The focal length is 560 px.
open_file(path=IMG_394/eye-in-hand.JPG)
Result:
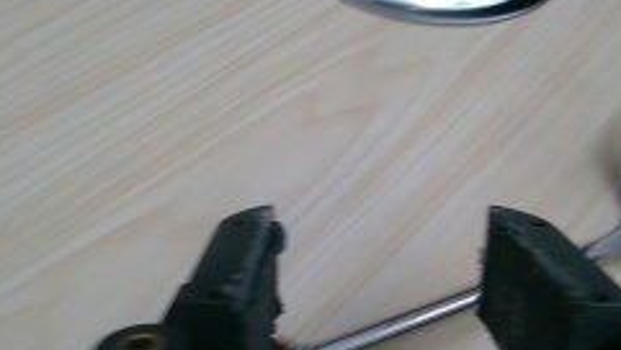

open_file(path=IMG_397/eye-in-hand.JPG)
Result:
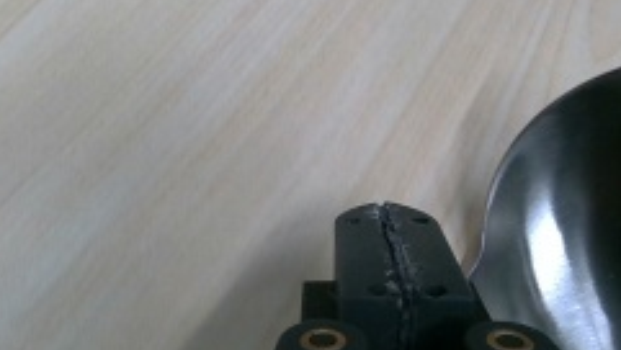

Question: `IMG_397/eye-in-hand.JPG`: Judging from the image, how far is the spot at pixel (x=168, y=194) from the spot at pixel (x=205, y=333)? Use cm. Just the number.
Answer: 3.1

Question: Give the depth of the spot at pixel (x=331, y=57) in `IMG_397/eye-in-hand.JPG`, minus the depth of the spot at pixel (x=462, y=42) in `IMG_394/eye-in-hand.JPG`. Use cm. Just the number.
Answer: -10.9

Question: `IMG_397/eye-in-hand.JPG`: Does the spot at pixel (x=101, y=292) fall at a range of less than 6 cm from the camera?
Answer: no

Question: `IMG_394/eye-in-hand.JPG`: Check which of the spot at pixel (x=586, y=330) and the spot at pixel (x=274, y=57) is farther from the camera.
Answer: spot at pixel (x=274, y=57)

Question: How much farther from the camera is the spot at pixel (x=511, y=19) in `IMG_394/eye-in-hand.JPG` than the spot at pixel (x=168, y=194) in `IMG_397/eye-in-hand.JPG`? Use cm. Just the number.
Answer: 14.1

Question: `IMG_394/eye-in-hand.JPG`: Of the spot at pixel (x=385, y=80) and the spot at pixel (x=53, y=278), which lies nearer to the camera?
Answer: spot at pixel (x=53, y=278)

